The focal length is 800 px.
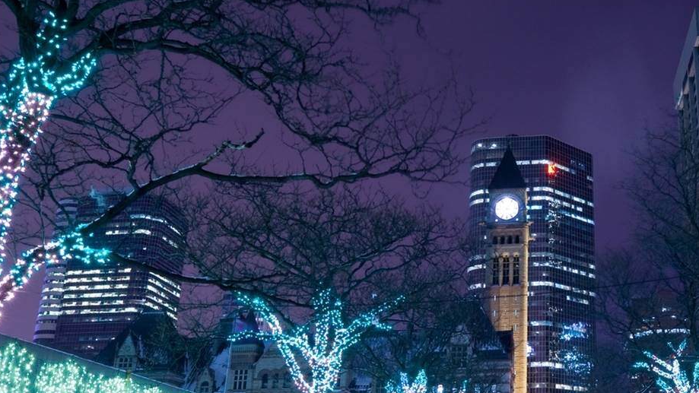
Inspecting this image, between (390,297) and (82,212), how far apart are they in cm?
1391

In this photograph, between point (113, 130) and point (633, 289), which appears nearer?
point (113, 130)

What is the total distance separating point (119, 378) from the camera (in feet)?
86.4

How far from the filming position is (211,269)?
28.4m

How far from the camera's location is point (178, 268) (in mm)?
29917

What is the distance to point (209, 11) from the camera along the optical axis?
13175 millimetres

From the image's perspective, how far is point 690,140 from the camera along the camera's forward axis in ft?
86.2

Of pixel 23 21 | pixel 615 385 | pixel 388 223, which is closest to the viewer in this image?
pixel 23 21

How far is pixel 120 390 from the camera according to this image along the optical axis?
86.5 feet

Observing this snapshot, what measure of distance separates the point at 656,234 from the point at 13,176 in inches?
895

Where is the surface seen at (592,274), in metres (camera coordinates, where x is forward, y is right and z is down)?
(40.23, 12.63, 4.03)

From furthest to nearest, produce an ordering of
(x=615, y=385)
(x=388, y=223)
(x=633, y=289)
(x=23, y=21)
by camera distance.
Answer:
(x=615, y=385) → (x=633, y=289) → (x=388, y=223) → (x=23, y=21)

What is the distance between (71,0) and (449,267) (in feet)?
84.5

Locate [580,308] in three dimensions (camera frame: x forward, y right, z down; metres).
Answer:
(37.96, 11.31, 5.48)

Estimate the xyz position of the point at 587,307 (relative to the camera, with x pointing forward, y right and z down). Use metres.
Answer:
(33.13, 10.17, 4.76)

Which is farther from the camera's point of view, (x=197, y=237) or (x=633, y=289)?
(x=633, y=289)

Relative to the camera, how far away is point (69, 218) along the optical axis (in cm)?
1587

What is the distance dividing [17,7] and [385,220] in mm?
17442

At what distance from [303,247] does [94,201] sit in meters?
11.3

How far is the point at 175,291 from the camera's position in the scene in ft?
101

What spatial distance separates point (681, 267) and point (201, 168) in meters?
20.3

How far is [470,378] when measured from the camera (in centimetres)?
5485
